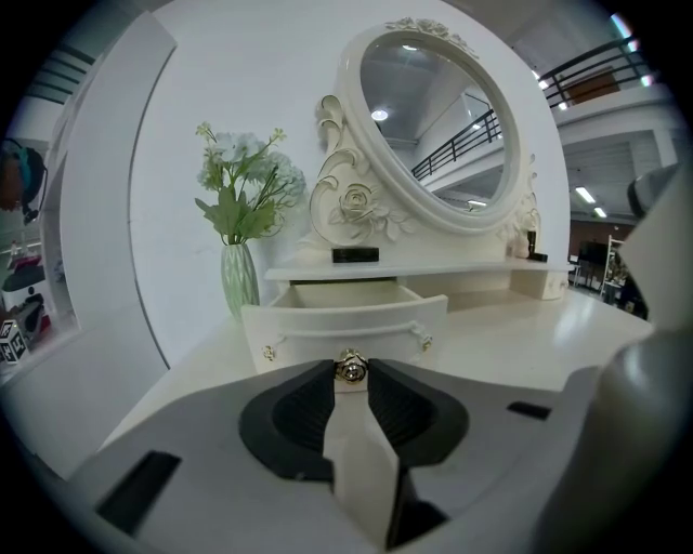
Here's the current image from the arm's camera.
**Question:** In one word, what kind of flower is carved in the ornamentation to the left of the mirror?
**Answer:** Rose

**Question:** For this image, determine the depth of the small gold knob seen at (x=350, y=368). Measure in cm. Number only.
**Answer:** 10.5

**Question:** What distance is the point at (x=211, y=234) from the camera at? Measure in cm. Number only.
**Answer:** 30.2

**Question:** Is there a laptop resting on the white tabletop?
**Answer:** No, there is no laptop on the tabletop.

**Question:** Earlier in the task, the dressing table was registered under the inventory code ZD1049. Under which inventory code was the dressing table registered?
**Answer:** Code ZD1049

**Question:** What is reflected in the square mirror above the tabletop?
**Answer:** The mirror is oval rather than square, and it reflects a ceiling with lights and a dark railing.

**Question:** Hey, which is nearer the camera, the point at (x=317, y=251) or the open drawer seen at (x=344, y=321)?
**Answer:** open drawer seen at (x=344, y=321)

